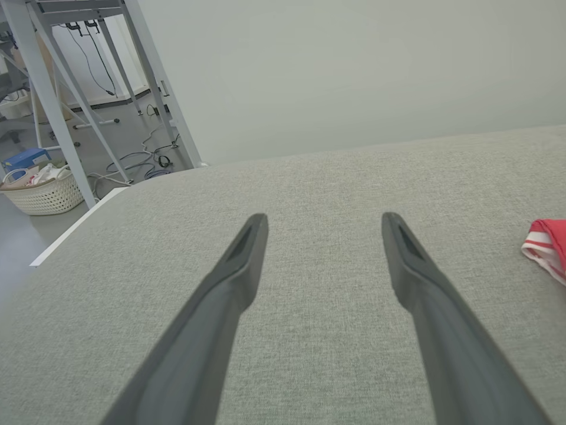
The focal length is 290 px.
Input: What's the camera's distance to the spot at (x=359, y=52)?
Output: About 55.4 cm from the camera.
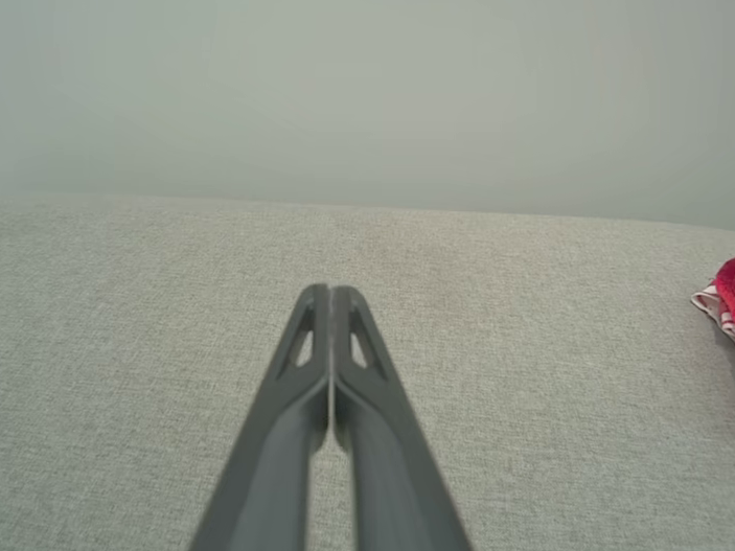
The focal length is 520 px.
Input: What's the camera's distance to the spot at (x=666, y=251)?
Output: About 44.1 cm from the camera.
